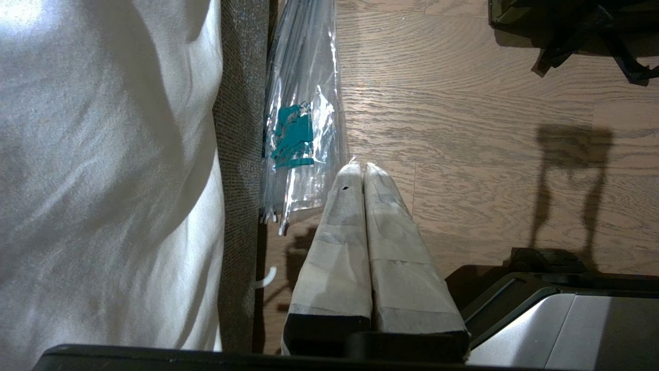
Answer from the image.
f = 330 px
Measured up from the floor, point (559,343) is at 9.9 inches.
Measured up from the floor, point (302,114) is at 3.5 inches.
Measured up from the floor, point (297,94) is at 2.8 inches.
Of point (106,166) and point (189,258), point (106,166) is higher.
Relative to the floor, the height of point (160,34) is 15.7 inches.
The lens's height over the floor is 23.6 inches.
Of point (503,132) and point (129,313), point (503,132) is lower.
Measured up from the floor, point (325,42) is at 1.3 inches.
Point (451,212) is 0.0 inches above the floor.
